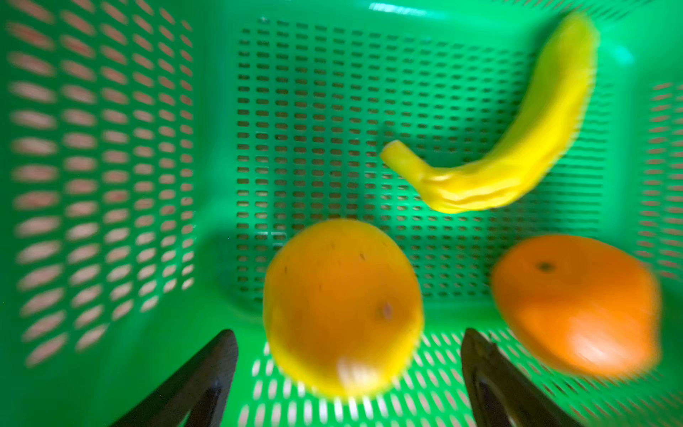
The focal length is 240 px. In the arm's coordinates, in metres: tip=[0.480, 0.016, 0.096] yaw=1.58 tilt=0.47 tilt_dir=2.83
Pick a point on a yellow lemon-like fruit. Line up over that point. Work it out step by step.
Yellow lemon-like fruit: at (342, 298)
Spot straight below the gripper: (344, 344)
Offset right in the picture ≈ -0.001 m
Offset up in the picture ≈ 0.017 m
Picture right, in the arm's axes = (cos(yaw), sin(yaw)) = (cos(1.58), sin(1.58)) = (-0.009, 1.000)
Picture up, in the arm's axes = (-sin(yaw), cos(yaw)) = (-1.000, -0.009)
Move = offset right × picture right + offset up × picture up = -0.001 × (-0.009, 1.000) + 0.017 × (-1.000, -0.009) = (-0.017, -0.001) m
New position = tip + move = (0.480, 0.016) + (-0.017, -0.001) = (0.463, 0.015) m
Length of the move = √((-0.017)² + (-0.001)²) = 0.017 m
Already lined up (within 0.02 m)? 0.017 < 0.02, so yes
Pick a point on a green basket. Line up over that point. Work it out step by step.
Green basket: at (197, 125)
Spot straight below the gripper: (344, 344)
Offset right in the picture ≈ -0.072 m
Offset up in the picture ≈ 0.092 m
Picture right, in the arm's axes = (cos(yaw), sin(yaw)) = (cos(1.58), sin(1.58)) = (-0.009, 1.000)
Picture up, in the arm's axes = (-sin(yaw), cos(yaw)) = (-1.000, -0.009)
Move = offset right × picture right + offset up × picture up = -0.072 × (-0.009, 1.000) + 0.092 × (-1.000, -0.009) = (-0.091, -0.073) m
New position = tip + move = (0.480, 0.016) + (-0.091, -0.073) = (0.389, -0.057) m
Length of the move = √((-0.091)² + (-0.073)²) = 0.117 m
Already lined up (within 0.02 m)? 0.117 ≥ 0.02, so no
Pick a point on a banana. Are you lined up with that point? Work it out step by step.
Banana: at (485, 184)
Spot straight below the gripper: (344, 344)
Offset right in the picture ≈ 0.091 m
Offset up in the picture ≈ 0.061 m
Picture right, in the arm's axes = (cos(yaw), sin(yaw)) = (cos(1.58), sin(1.58)) = (-0.009, 1.000)
Picture up, in the arm's axes = (-sin(yaw), cos(yaw)) = (-1.000, -0.009)
Move = offset right × picture right + offset up × picture up = 0.091 × (-0.009, 1.000) + 0.061 × (-1.000, -0.009) = (-0.062, 0.090) m
New position = tip + move = (0.480, 0.016) + (-0.062, 0.090) = (0.418, 0.106) m
Length of the move = √((-0.062)² + 0.090²) = 0.109 m
Lined up (within 0.02 m)? 0.109 ≥ 0.02, so no
